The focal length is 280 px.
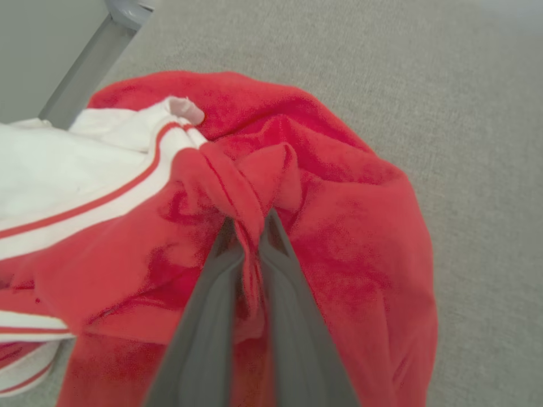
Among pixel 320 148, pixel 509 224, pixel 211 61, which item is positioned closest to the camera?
pixel 320 148

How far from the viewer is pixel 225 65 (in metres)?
0.21

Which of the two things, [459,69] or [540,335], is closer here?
[540,335]

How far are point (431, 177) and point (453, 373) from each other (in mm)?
112

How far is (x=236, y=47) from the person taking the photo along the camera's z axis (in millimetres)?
216

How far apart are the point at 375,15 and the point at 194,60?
16.4cm

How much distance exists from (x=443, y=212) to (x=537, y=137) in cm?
10.6

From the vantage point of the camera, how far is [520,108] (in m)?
0.21

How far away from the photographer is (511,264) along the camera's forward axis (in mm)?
165

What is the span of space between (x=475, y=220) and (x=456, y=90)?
4.10 inches

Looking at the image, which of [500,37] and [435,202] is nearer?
[435,202]

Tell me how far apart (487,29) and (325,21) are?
0.15 meters

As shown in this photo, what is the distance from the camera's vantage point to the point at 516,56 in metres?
0.23

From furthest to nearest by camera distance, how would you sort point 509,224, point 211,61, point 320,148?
point 211,61 → point 509,224 → point 320,148

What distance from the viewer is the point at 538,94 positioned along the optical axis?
0.22 metres

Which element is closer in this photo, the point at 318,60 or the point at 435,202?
the point at 435,202

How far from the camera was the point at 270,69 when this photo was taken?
209mm

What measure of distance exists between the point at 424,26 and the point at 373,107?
11.2 cm

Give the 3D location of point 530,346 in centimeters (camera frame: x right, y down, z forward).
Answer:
(14.4, 8.0, 15.2)

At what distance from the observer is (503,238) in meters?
0.17

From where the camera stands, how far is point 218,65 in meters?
0.21

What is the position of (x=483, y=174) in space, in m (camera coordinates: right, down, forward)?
(0.140, -0.019, 0.184)

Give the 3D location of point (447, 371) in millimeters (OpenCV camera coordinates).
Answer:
(93, 89, 147)
